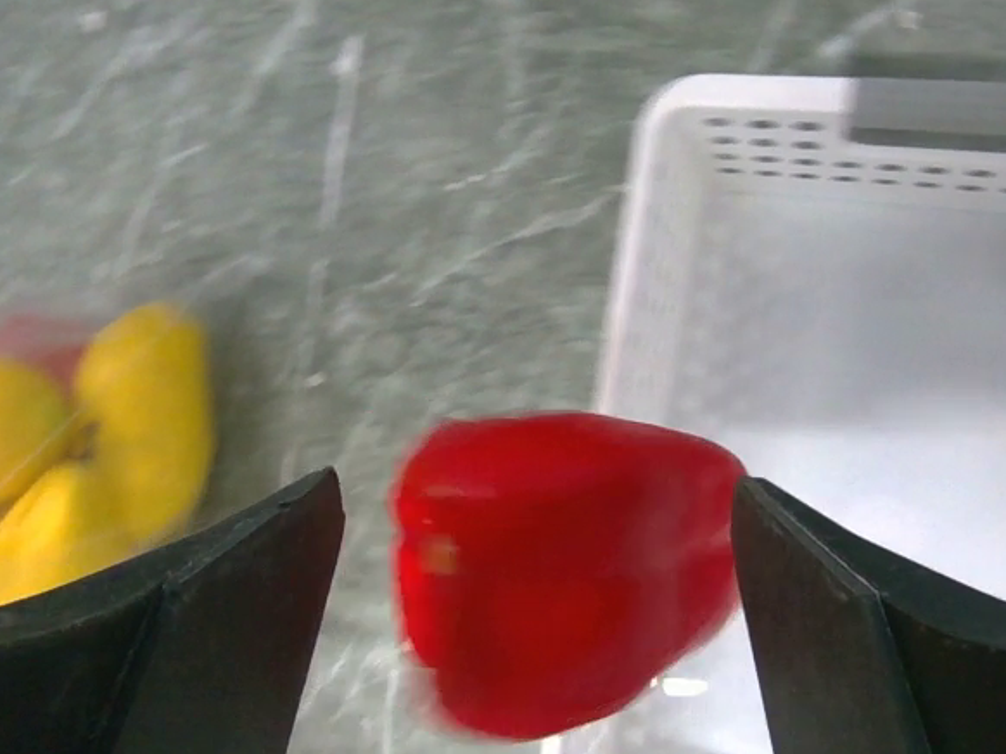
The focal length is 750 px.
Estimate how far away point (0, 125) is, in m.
0.452
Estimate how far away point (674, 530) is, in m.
0.163
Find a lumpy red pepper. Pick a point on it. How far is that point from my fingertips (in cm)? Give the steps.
Where the fingertips would meet: at (537, 490), depth ≈ 14.9 cm
Lumpy red pepper: at (566, 573), depth ≈ 15.0 cm
Ahead = object depth − fingertip depth = 15.0 − 14.9 = 0.1 cm
Right of the fingertips ≈ 0.6 cm
Down from the fingertips ≈ 1.7 cm
Total distance = √(ahead² + right² + down²) = √(0.1² + 0.6² + 1.7²) = 1.8 cm
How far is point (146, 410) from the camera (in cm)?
34.2
